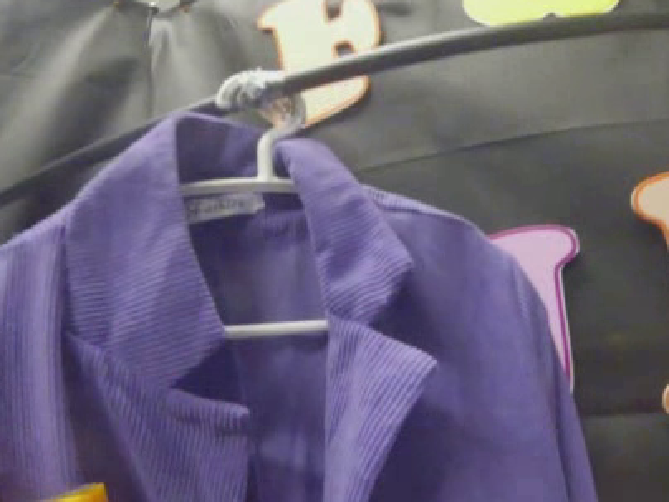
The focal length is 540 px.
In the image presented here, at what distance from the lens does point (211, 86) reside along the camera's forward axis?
87.9 centimetres

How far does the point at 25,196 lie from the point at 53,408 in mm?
271

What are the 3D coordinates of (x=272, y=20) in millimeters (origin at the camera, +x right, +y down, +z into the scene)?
(-113, -471, 864)

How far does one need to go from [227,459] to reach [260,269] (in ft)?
0.421

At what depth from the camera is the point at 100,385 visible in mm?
227

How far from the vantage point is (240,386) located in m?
0.283

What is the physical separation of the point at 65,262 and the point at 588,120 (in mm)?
580

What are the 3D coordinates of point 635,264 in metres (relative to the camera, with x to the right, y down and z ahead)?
(0.328, 0.007, 0.515)

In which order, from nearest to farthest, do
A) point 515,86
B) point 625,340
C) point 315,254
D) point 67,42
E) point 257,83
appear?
point 315,254 → point 257,83 → point 625,340 → point 515,86 → point 67,42

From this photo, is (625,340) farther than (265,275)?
Yes

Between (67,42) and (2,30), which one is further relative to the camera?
(67,42)

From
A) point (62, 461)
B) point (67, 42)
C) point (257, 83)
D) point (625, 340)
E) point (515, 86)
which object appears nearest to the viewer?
point (62, 461)

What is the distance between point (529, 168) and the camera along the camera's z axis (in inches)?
23.37

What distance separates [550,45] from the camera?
0.630m

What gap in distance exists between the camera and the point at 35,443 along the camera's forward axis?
197 millimetres

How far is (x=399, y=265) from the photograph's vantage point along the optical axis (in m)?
0.267

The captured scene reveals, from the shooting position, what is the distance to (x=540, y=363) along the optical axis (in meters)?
0.302

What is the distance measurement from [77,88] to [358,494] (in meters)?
0.810

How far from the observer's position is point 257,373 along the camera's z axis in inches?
11.48

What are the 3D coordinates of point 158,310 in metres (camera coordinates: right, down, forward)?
(-0.082, 0.029, 0.234)

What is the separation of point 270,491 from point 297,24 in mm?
822

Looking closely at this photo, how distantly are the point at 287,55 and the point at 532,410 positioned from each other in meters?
0.742
